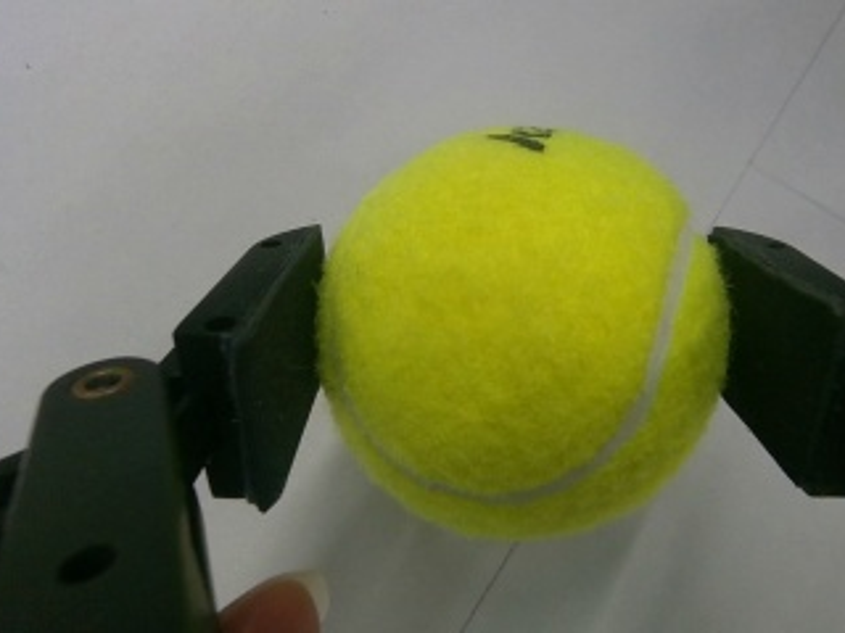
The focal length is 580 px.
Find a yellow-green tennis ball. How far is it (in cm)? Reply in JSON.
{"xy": [521, 317], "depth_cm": 5.9}
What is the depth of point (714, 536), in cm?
13.4
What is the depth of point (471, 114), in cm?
17.3
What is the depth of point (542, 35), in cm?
18.8
